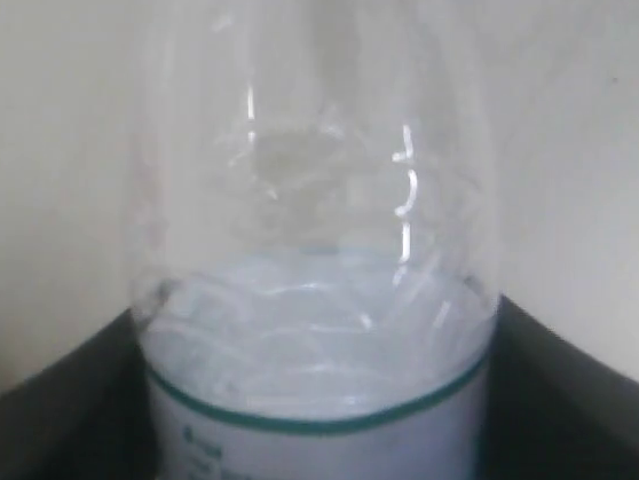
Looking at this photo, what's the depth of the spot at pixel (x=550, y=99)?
144 mm

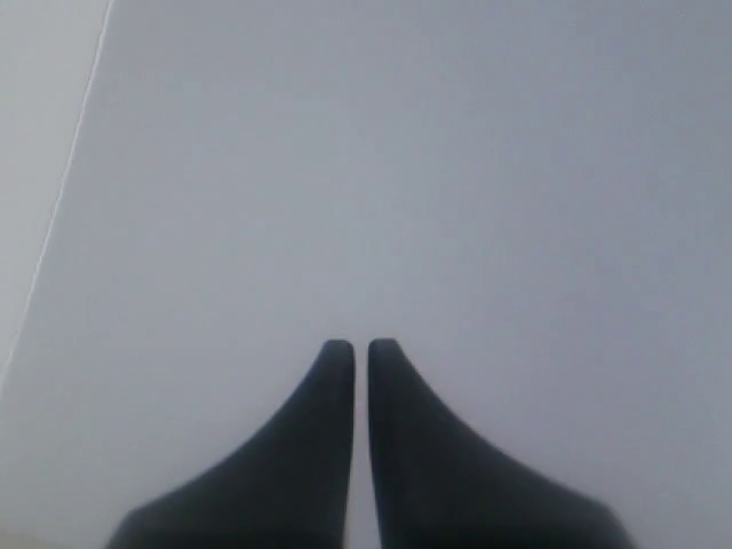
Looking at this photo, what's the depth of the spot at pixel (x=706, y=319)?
642 mm

